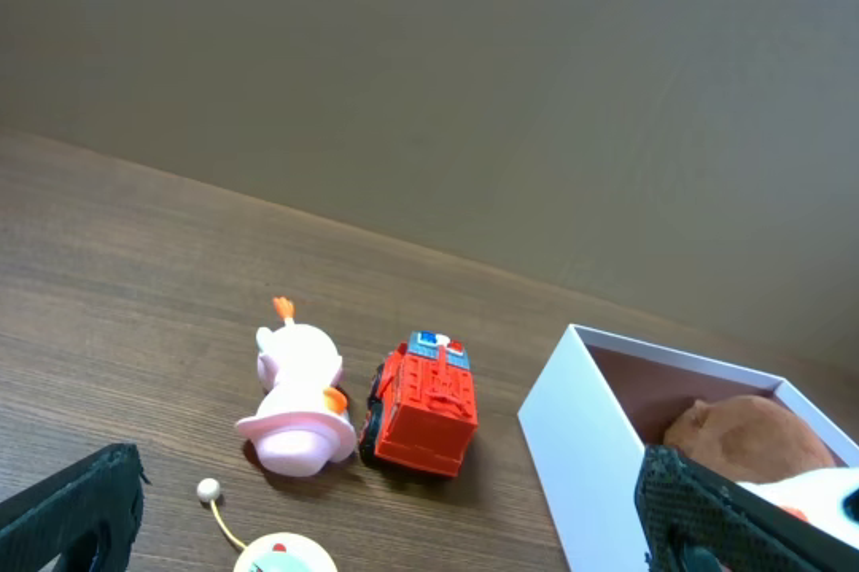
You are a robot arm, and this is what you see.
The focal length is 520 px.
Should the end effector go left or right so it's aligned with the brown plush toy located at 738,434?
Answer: right
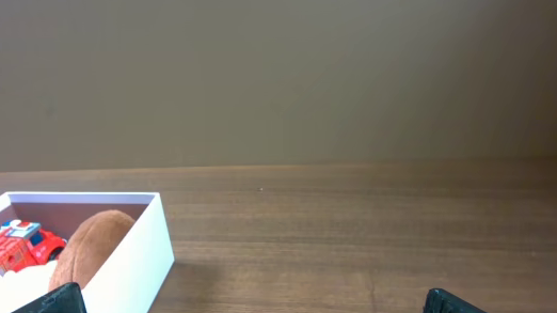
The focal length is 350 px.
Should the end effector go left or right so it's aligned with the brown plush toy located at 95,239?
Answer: left
